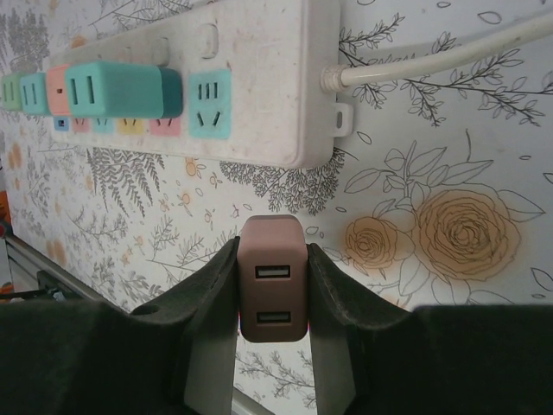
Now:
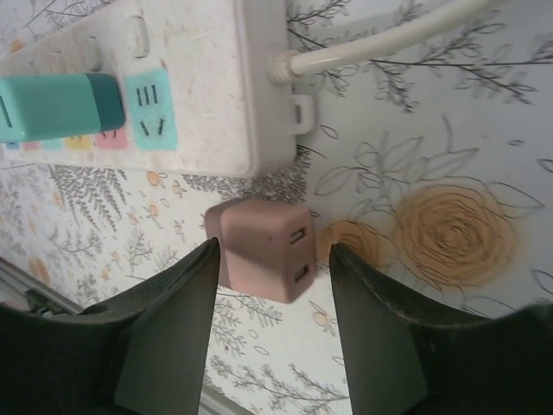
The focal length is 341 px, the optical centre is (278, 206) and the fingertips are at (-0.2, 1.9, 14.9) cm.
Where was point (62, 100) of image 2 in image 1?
[137, 86]
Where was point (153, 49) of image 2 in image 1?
[221, 52]
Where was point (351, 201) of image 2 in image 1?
[376, 199]
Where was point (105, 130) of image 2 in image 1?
[164, 117]
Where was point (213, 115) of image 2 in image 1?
[268, 111]
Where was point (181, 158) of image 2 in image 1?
[232, 147]
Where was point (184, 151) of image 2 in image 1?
[235, 141]
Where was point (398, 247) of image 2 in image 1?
[415, 243]
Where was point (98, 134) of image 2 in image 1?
[153, 121]
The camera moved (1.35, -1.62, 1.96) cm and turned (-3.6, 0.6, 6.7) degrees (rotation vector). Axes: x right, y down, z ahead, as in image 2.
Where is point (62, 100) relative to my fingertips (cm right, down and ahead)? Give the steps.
Match in image 1: (137, 86)
Lens distortion: small
With the camera's turn undone = (137, 86) rotated by (3.6, -0.6, -6.7) degrees = (115, 79)
Parallax in x = 115 - 62 = 53 px
Pixels from centre = 115 - 278 = -163 px
Depth = (focal length * move right - pixels from centre * move ahead) / parallax = (341 * 1.35 - (-163) * 1.96) / 53 = (460.35 - (-319.48)) / 53 = 779.83 / 53 = 14.7 cm
Right of the camera = (x - centre x) * depth / focal length = (62 - 278) * 14.7 / 341 = -9.3 cm
Down from the camera = (y - centre y) * depth / focal length = (100 - 206) * 14.7 / 341 = -4.6 cm
Offset = (right, down, depth) - fingertips = (-9.3, -4.6, 14.7) - (-0.2, 1.9, 14.9) = (-9.1, -6.5, -0.2) cm
Between the fingers? no
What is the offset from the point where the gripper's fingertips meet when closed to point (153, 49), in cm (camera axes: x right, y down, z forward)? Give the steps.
Match in image 1: (221, 52)
Lens distortion: small
With the camera's turn undone = (221, 52) rotated by (3.6, -0.6, -6.7) degrees = (196, 33)
Parallax in x = 196 - 153 = 43 px
Pixels from centre = 196 - 278 = -82 px
Depth = (focal length * move right - pixels from centre * move ahead) / parallax = (341 * 1.35 - (-82) * 1.96) / 43 = (460.35 - (-160.72)) / 43 = 621.07 / 43 = 14.4 cm
Right of the camera = (x - centre x) * depth / focal length = (153 - 278) * 14.4 / 341 = -5.3 cm
Down from the camera = (y - centre y) * depth / focal length = (49 - 206) * 14.4 / 341 = -6.6 cm
Offset = (right, down, depth) - fingertips = (-5.3, -6.6, 14.4) - (-0.2, 1.9, 14.9) = (-5.1, -8.5, -0.5) cm
Between the fingers? no
